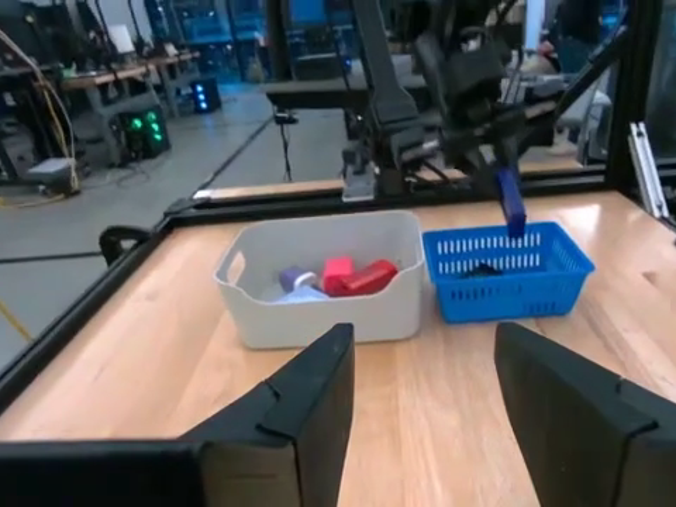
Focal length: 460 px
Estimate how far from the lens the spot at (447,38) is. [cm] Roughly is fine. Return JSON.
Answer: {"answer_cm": 44}
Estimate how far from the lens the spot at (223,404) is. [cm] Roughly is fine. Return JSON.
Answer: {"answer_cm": 40}
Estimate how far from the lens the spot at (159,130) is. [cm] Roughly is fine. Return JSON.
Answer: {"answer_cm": 461}
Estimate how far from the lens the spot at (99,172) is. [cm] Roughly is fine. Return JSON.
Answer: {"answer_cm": 438}
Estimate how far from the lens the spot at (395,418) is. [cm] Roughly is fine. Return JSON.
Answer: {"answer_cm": 35}
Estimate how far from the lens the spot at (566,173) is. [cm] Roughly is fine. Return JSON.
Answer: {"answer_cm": 73}
